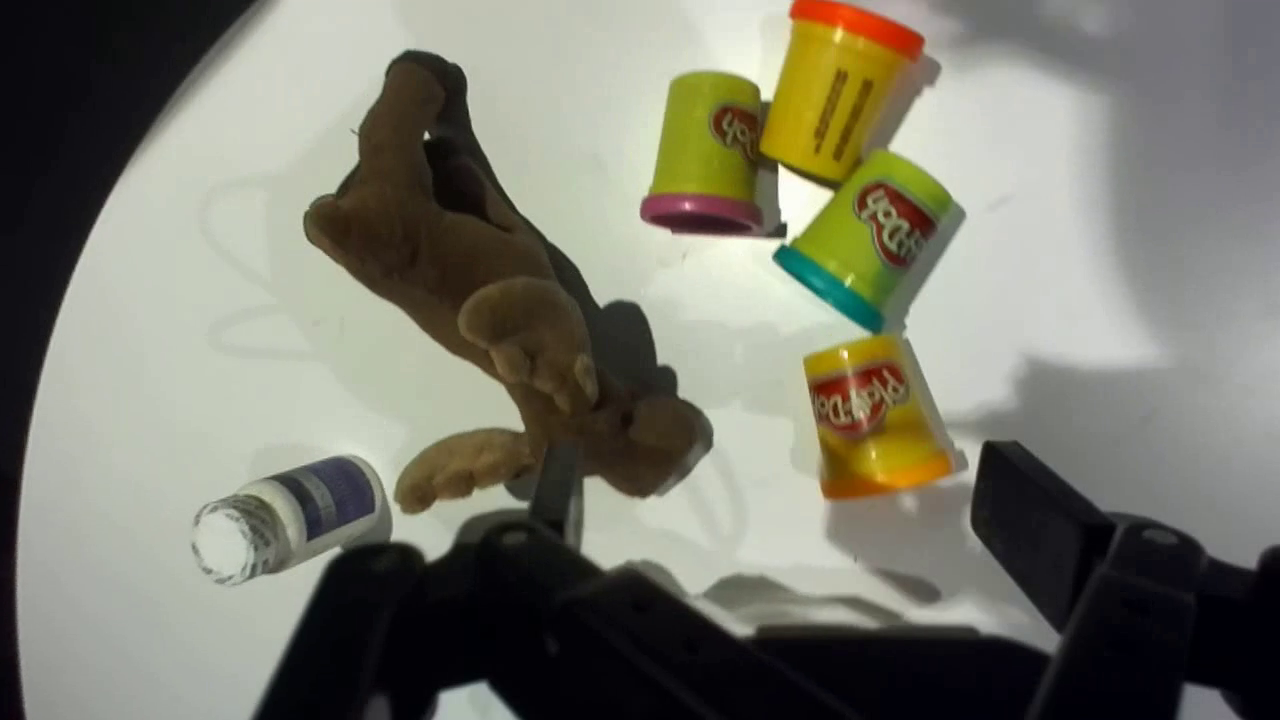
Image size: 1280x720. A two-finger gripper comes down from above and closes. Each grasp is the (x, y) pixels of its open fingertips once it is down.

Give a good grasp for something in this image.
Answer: [[256, 458], [303, 585]]

